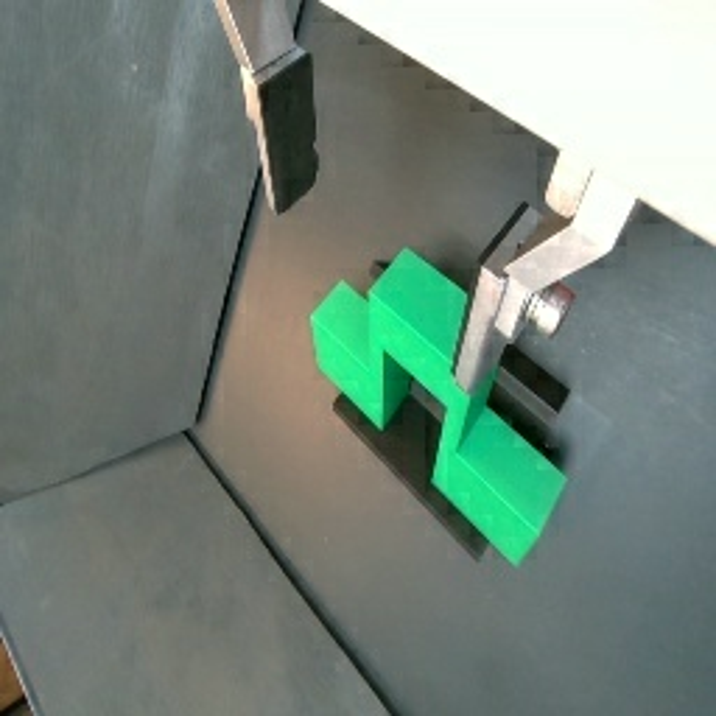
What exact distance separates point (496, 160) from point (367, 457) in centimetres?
18.0

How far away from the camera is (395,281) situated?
0.705 feet

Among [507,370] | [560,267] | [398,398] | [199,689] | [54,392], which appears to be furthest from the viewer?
[54,392]

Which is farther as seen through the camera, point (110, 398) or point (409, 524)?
point (110, 398)

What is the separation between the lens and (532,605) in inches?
10.89

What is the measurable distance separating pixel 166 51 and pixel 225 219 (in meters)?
0.10

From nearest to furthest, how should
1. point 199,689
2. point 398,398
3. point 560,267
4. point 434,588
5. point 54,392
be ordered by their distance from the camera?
point 560,267
point 398,398
point 434,588
point 199,689
point 54,392

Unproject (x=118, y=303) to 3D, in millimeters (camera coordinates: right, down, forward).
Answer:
(-205, -36, 385)

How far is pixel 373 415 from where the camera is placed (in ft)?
0.94

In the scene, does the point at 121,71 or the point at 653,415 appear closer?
the point at 653,415

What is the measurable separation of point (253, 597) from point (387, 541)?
13.4 cm

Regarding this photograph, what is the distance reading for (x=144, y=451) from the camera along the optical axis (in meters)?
0.45

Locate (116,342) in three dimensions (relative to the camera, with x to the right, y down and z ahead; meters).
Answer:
(-0.214, -0.010, 0.397)

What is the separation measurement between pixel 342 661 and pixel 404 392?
0.602 feet

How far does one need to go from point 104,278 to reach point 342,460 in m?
0.24

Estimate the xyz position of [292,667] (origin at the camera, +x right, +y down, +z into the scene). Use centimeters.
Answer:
(-4.8, 19.1, 35.6)

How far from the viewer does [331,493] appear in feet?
1.18

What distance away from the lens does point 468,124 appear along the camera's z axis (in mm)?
270

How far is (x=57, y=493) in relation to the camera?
1.447 ft

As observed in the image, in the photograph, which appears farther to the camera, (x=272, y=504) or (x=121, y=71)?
(x=272, y=504)

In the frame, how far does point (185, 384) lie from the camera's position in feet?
1.38

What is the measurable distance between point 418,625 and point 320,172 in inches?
10.53

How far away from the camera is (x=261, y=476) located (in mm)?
402
